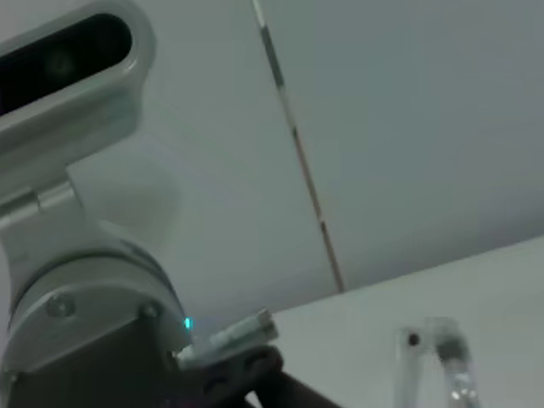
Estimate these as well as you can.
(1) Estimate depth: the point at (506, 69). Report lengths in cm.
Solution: 71.2 cm
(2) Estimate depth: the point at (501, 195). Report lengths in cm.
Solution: 74.8 cm
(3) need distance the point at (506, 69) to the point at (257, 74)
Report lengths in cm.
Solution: 17.1 cm
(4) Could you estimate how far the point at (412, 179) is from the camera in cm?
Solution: 73.7 cm
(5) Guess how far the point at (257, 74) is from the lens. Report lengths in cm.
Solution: 69.7 cm
